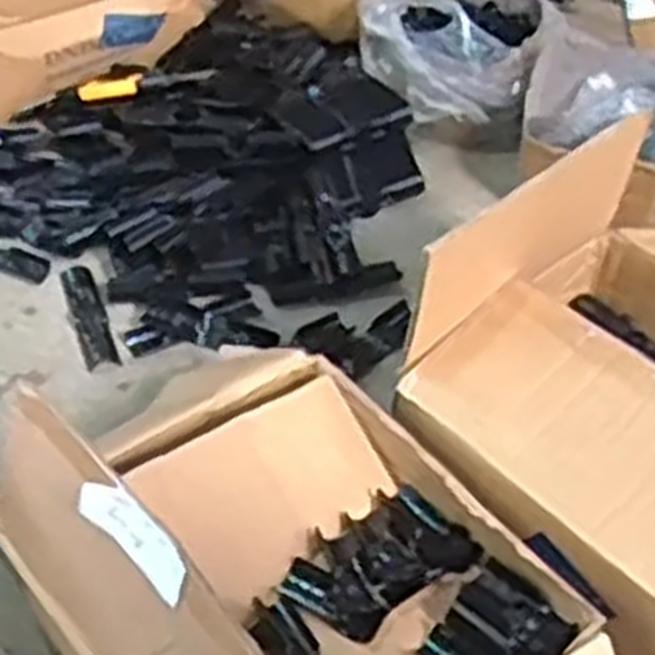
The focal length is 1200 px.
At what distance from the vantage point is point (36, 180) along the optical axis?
1239 mm

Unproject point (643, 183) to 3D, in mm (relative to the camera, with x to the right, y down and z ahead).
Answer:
(307, -139, 1168)

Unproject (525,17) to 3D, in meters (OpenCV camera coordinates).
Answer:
(0.226, -0.353, 1.383)

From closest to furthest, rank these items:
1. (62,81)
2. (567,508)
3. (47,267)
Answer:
(567,508) < (47,267) < (62,81)

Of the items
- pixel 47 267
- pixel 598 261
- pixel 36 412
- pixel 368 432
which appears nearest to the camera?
pixel 36 412

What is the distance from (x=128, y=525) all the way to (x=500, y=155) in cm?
73.1

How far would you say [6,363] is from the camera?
1.102 meters

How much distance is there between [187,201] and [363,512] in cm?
41.6

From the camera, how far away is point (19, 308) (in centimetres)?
114.9

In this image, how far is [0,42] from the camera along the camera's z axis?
1264 millimetres

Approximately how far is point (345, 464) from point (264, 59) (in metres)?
0.587

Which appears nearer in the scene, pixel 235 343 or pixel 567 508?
pixel 567 508

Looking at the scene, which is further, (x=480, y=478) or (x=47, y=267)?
(x=47, y=267)

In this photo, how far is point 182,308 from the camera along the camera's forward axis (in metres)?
1.120

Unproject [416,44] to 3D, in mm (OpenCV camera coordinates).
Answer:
(94, -299, 1278)

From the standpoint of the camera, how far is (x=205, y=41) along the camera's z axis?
1364 mm

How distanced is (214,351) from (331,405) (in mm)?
192

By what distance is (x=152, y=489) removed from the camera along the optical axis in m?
0.843

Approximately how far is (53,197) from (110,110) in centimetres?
12.8

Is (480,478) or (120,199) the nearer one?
(480,478)

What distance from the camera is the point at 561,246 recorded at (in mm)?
1026

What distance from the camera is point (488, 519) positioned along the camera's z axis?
83.9 cm

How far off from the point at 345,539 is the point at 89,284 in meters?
0.422
